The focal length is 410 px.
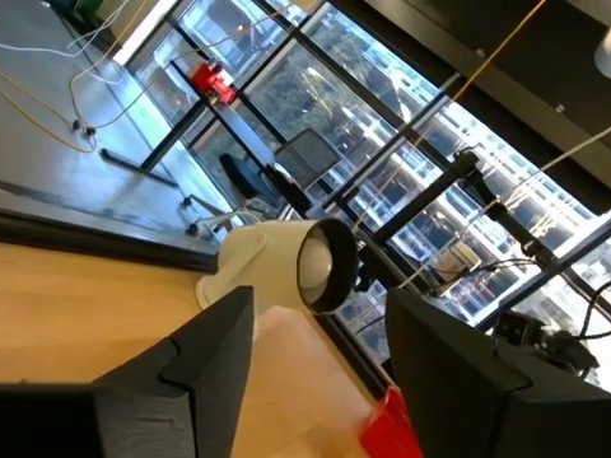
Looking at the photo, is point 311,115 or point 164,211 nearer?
point 164,211

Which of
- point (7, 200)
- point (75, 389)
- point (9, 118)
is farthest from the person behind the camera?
point (9, 118)

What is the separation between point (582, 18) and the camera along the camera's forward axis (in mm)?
3436

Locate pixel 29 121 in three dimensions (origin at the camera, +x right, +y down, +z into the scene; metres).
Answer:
(-1.662, -0.649, 2.371)

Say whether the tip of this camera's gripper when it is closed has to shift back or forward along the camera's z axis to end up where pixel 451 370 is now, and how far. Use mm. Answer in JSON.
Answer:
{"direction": "back", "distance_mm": 37}

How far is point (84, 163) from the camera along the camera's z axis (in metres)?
2.533

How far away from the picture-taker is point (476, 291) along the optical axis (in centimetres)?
327.1

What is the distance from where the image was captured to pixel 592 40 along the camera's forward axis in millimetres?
3382

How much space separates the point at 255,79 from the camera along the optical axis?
4513 mm

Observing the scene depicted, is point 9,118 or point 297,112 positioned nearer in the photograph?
point 9,118

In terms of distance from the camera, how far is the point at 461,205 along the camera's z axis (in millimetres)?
3469

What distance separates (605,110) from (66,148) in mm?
3892

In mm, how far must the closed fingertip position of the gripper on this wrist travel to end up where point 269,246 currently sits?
360

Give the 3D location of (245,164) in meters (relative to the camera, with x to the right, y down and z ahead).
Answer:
(-0.472, -0.494, 3.163)

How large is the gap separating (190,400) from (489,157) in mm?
3923

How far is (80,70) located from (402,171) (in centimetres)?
316.4

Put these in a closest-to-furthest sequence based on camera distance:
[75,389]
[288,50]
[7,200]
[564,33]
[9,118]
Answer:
[75,389]
[7,200]
[9,118]
[564,33]
[288,50]

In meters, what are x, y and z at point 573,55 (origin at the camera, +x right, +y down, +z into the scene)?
(2.129, -1.385, 3.410)

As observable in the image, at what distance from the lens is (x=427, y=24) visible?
12.487 ft

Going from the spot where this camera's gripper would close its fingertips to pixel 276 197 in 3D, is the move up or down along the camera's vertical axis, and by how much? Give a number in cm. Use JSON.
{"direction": "up", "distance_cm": 24.1}

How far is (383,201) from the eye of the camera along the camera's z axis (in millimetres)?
3820

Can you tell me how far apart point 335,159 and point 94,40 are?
3393 mm

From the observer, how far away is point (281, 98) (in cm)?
435.2

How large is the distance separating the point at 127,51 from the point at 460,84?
12.136 feet

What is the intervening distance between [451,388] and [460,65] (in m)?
4.062

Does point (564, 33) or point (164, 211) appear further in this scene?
point (564, 33)

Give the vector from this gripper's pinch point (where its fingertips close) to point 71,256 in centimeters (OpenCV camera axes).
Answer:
(-22.2, 0.5, 26.0)
